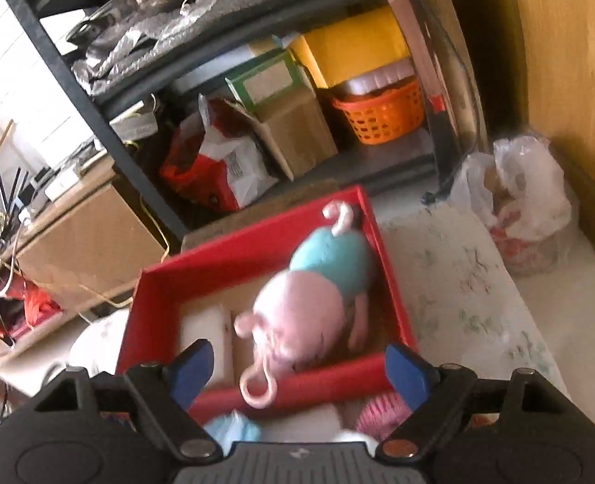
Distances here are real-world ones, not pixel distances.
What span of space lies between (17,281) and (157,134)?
1.844 feet

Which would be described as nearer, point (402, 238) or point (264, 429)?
point (264, 429)

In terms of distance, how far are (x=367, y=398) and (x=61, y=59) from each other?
64.4 cm

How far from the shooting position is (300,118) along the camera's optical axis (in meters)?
0.678

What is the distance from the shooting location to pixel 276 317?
246 millimetres

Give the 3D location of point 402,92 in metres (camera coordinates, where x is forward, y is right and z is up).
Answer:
(0.640, 0.215, 0.311)

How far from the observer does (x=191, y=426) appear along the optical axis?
6.0 cm

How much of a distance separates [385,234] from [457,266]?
93 mm

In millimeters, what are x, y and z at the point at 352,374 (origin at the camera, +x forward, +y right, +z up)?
(217, 37, -89)

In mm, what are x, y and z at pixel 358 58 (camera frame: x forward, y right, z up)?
(563, 111, 340)

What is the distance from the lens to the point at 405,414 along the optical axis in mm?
197

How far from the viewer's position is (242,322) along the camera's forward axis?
9.94 inches

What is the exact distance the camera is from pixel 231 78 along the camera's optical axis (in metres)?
0.634

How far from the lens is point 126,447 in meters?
0.049

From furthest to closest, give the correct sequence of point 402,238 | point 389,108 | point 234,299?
point 389,108
point 234,299
point 402,238

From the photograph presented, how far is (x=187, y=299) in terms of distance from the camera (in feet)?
1.401

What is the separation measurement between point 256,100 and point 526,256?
0.595 metres

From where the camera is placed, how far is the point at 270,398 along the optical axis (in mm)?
221

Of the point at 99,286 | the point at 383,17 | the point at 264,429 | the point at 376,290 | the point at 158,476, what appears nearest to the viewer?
the point at 158,476

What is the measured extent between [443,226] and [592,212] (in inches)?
16.69

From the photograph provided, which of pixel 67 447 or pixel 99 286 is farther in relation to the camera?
pixel 99 286

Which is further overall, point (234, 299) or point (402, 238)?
point (234, 299)

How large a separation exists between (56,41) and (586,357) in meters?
1.344
